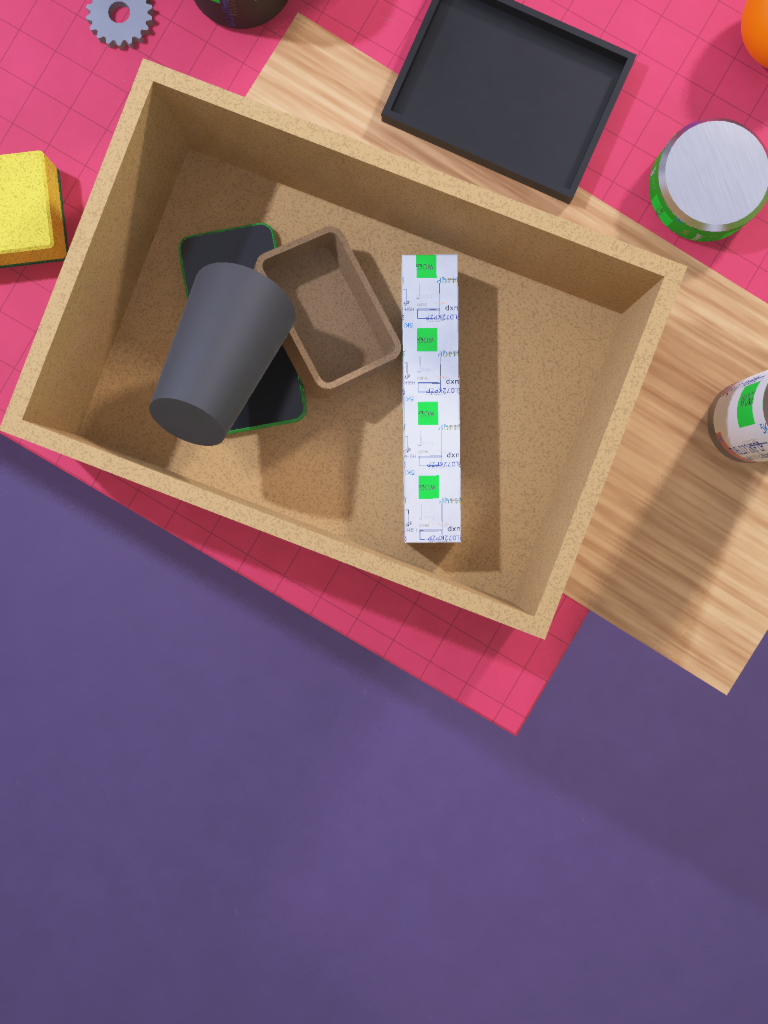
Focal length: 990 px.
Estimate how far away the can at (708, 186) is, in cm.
70.8
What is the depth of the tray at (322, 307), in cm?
71.5
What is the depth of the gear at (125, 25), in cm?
73.9
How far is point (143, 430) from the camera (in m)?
0.762
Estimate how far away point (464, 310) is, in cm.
76.2
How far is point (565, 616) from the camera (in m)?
0.764
